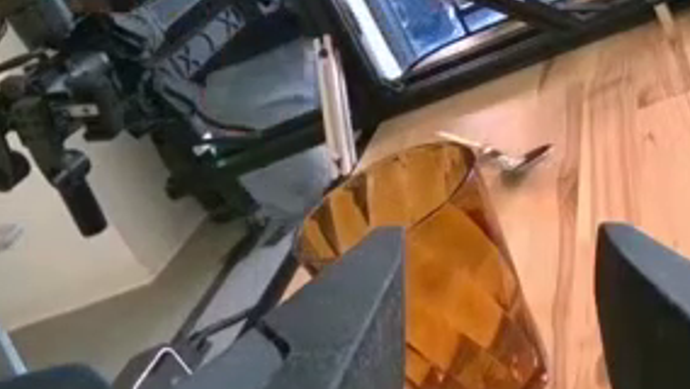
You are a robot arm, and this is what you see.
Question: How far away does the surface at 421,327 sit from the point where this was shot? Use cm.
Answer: 34.5 centimetres.

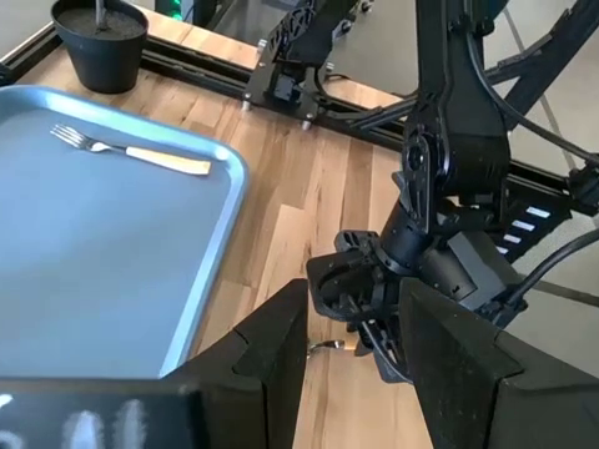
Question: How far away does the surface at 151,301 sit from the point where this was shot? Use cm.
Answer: 44.5 centimetres.

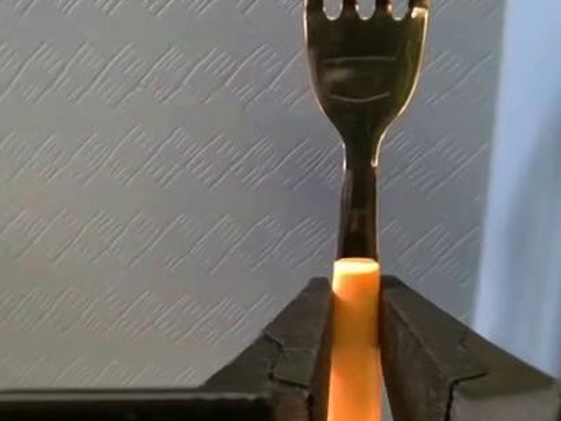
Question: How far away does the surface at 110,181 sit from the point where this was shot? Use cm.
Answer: 12.8 centimetres.

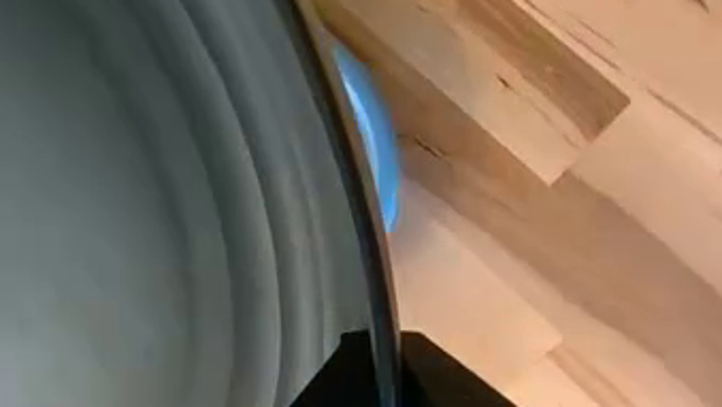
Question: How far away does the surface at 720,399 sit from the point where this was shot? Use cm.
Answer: 26.8 centimetres.

